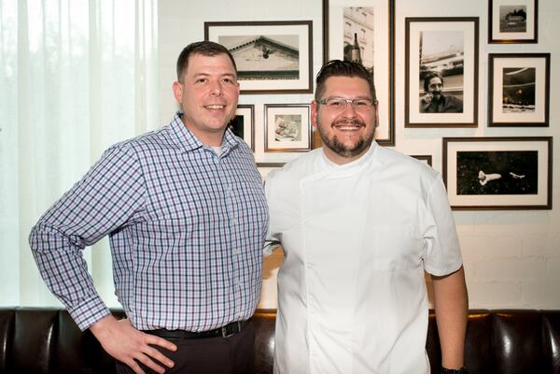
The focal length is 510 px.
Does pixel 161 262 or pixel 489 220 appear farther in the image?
pixel 489 220

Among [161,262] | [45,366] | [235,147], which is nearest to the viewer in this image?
[161,262]

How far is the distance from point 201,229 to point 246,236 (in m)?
0.19

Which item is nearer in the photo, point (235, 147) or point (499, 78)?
point (235, 147)

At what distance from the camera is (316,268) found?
6.15 ft

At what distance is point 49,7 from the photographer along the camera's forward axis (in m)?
2.77

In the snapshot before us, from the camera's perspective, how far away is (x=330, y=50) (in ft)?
8.74

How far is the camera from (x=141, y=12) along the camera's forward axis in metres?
2.74

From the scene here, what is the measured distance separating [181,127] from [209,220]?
1.17ft

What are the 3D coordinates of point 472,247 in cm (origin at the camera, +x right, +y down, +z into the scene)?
(103, 32, 275)

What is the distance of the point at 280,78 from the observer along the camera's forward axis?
2.69 m

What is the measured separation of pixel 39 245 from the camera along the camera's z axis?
165cm

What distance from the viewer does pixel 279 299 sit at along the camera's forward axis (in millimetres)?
2027

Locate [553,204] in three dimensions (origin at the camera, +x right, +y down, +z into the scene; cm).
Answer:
(146, 9, 273)

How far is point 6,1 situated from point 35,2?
163mm

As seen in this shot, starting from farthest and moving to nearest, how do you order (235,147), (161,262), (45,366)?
(45,366) > (235,147) > (161,262)

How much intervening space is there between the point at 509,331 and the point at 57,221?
2.12 meters

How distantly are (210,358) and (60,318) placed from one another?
1.20 metres

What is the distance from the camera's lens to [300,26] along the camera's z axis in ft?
8.75

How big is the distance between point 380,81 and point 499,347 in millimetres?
1452

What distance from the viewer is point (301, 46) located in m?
2.67

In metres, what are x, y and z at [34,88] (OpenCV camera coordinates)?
(-1.33, -0.53, 2.79)
